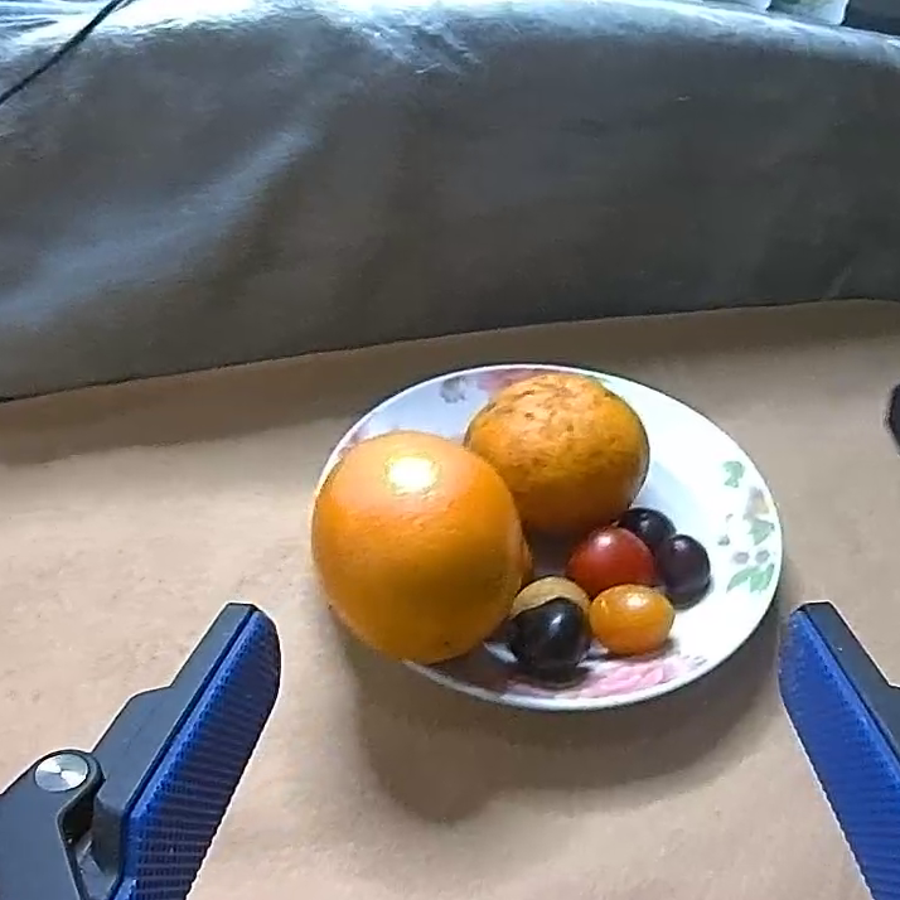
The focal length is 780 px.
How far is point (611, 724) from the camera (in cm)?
25.0
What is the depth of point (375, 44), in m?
0.297
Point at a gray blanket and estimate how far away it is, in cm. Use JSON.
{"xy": [281, 158], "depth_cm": 30.4}
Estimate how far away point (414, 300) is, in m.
0.369
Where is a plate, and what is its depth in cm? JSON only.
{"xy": [702, 482], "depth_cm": 32.6}
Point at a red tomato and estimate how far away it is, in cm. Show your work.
Position in the image: (610, 556)
Edges: (566, 567), (649, 552)
Size in the image = √((649 − 566)² + (567 − 552)²) = 84 px
Physical size ≈ 3.1 cm
Depth = focal length × physical size / size in the image = 780 × 3.1 / 84 = 28.8 cm
